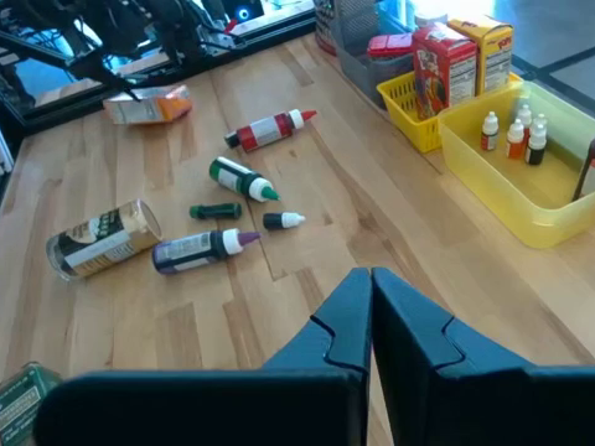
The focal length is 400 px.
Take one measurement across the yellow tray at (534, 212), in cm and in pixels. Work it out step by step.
Real span ≈ 13.7 cm
Edges: (487, 205), (580, 111)
Span in pixels = √((580 - 487)² + (205 - 111)²) = 132 px
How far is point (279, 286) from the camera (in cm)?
42.0
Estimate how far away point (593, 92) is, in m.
1.883
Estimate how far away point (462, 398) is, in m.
0.051
